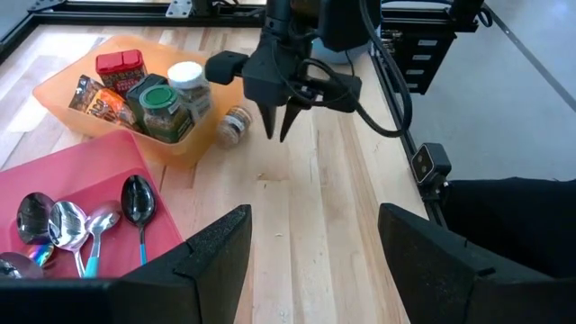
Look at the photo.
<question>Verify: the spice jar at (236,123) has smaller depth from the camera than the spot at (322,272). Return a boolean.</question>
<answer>false</answer>
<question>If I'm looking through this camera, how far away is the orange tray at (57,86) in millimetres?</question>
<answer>460</answer>
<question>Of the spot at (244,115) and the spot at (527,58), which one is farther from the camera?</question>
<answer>spot at (527,58)</answer>
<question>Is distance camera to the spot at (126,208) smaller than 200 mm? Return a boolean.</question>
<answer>false</answer>
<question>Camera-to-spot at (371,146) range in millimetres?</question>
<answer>465</answer>
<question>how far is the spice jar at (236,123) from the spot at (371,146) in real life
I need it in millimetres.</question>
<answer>214</answer>
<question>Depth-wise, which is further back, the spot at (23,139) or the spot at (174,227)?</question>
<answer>spot at (23,139)</answer>
